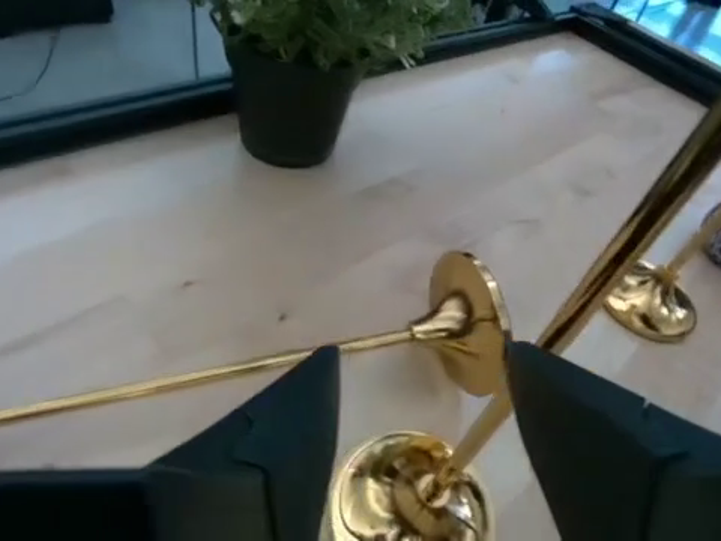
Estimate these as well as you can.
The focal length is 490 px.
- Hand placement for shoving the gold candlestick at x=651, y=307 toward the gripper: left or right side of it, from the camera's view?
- right
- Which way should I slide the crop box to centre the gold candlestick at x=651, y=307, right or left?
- right
